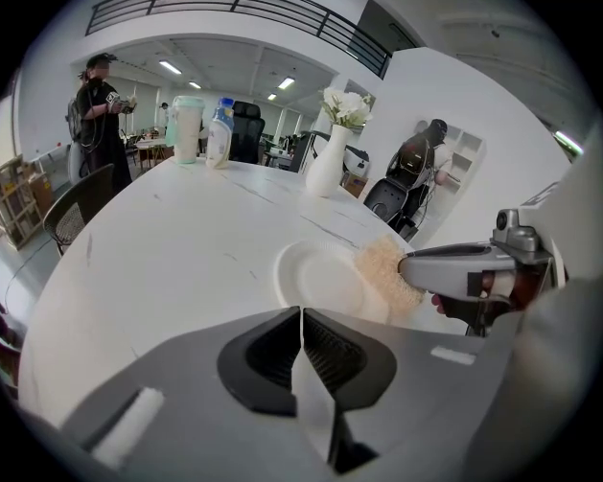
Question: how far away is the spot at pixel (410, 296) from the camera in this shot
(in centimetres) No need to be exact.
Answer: 12 cm.

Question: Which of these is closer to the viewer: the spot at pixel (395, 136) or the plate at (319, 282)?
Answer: The plate at (319, 282).

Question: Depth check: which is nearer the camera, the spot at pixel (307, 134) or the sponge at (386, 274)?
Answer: The sponge at (386, 274).

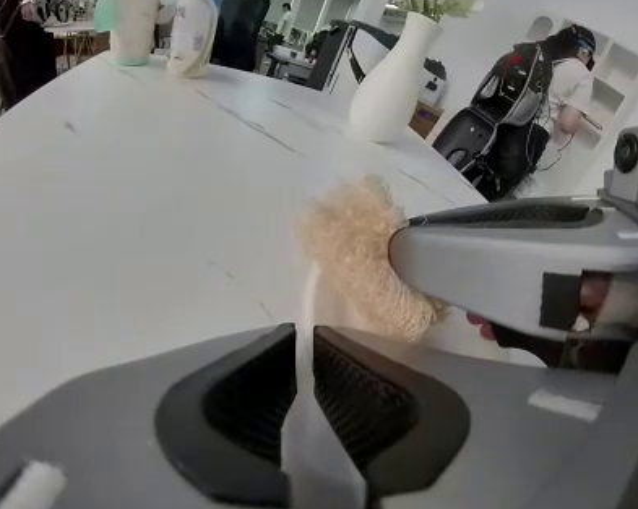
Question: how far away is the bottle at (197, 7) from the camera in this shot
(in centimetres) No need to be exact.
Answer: 20 cm.

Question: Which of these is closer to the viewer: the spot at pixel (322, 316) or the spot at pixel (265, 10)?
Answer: The spot at pixel (322, 316).

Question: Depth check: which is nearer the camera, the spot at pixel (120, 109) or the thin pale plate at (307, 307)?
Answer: The thin pale plate at (307, 307).

